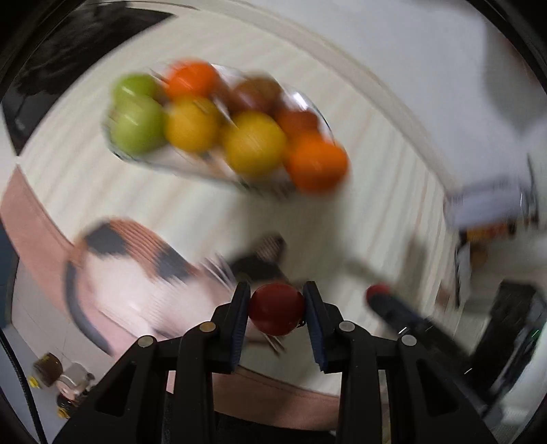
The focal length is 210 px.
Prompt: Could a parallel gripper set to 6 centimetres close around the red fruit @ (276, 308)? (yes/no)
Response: Yes

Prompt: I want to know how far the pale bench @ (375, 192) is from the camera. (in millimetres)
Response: I'd say 296 millimetres.

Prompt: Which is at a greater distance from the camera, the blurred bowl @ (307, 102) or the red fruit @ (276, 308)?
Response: The farther one is the blurred bowl.

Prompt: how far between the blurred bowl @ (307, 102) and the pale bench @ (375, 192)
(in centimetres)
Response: Looks like 17.4 centimetres.

